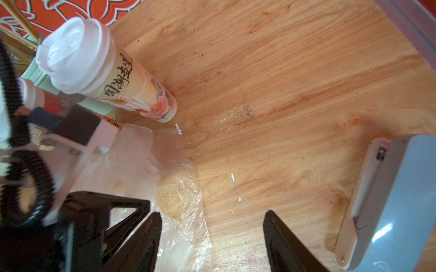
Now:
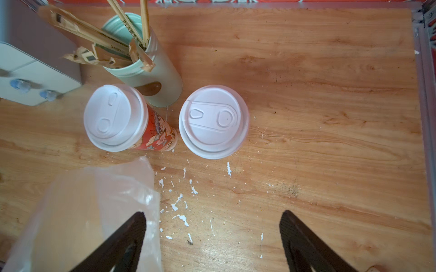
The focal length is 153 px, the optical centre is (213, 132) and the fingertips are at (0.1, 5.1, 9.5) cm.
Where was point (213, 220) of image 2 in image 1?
[180, 188]
